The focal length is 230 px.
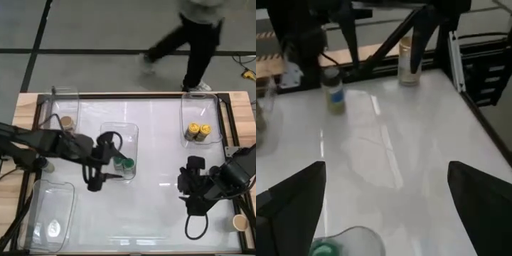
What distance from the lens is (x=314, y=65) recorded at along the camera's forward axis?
22.65 inches

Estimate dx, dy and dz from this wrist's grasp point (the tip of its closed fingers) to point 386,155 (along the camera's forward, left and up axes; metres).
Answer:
(0.357, -0.002, -0.035)

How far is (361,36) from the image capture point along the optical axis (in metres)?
2.37

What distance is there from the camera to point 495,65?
69.9 centimetres

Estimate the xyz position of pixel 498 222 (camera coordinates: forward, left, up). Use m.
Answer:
(0.074, -0.036, -0.030)

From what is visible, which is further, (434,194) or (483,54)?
(483,54)

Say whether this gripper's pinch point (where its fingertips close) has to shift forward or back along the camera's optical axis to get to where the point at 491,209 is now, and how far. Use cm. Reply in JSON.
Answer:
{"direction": "back", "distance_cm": 3.2}

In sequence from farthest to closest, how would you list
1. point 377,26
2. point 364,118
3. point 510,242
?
point 377,26, point 364,118, point 510,242

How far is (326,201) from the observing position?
1.313 feet

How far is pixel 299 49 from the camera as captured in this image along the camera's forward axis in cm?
51.2

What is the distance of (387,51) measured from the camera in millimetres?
586

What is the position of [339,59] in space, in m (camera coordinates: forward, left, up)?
(0.693, 0.136, 0.209)

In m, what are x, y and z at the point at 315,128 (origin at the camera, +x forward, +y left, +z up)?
(0.516, 0.157, -0.001)

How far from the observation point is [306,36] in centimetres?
49.7

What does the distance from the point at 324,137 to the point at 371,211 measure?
196 mm

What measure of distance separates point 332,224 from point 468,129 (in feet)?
1.12

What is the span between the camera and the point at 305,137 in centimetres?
49.8

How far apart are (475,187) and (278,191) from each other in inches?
2.71

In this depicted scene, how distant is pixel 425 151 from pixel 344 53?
0.43m

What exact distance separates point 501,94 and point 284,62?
703mm

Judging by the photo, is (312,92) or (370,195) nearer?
(370,195)

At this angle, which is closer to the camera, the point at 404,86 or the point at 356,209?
the point at 356,209

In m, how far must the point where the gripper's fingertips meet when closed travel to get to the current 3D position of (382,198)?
0.31

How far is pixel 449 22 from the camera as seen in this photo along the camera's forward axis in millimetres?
574

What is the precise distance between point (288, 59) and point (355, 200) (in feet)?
1.26

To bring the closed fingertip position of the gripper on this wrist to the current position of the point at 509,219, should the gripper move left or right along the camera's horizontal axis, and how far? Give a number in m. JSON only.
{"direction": "right", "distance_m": 0.035}

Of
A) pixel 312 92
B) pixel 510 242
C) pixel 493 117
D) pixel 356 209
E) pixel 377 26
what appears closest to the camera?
pixel 510 242
